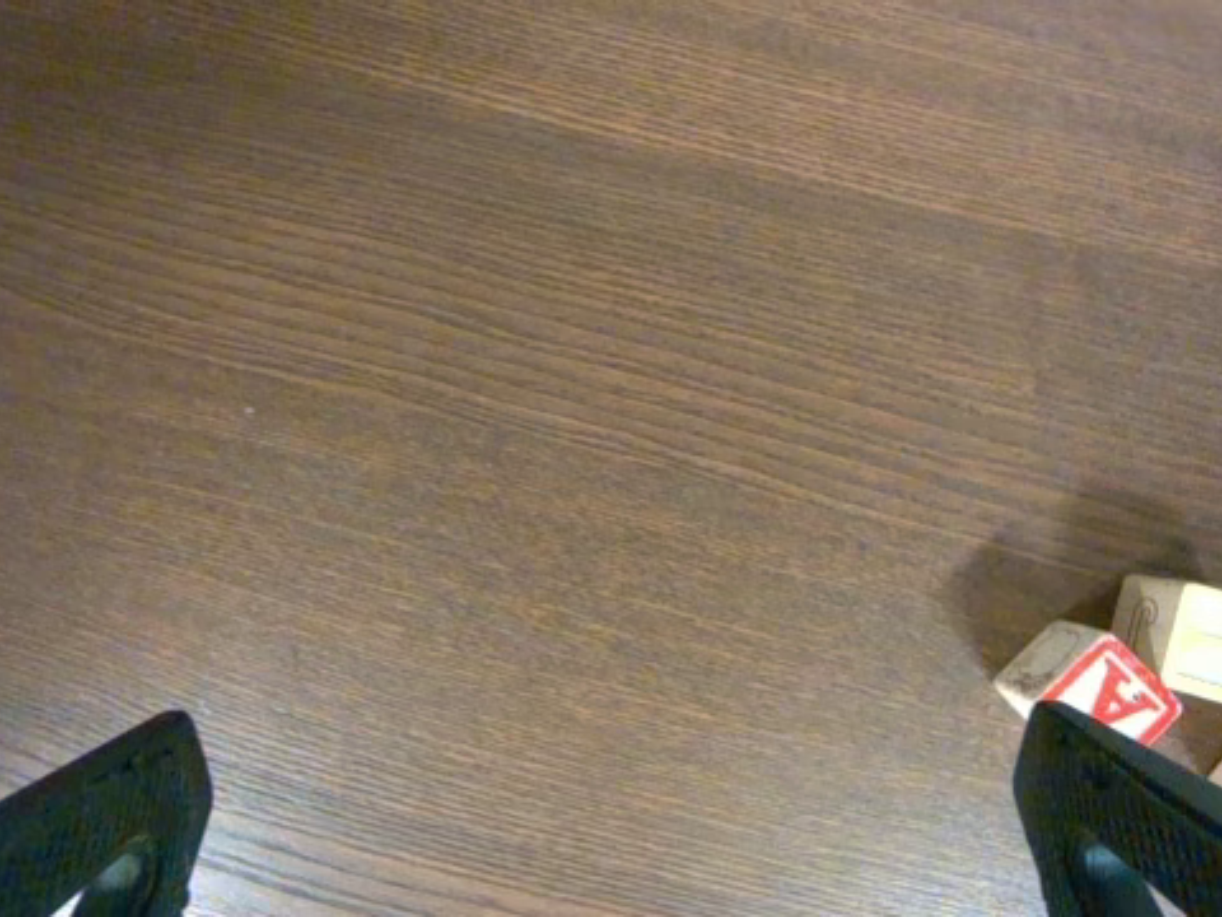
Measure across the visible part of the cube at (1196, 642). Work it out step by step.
Actual size ≈ 2.9 cm
Endpoints: (1184, 690), (1211, 589)
Size in pixels = √((1211 - 1184)² + (690 - 589)²) = 105 px
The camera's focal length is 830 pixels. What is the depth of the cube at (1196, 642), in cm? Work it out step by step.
Depth = focal length × actual size / size in pixels = 830 × 2.9 / 105 = 22.9 cm
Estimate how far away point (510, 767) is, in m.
0.267
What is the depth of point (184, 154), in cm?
28.9
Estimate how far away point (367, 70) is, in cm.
28.8
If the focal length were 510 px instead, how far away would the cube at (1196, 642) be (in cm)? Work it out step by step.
Depth = focal length × actual size / size in pixels = 510 × 2.9 / 105 = 14.1 cm
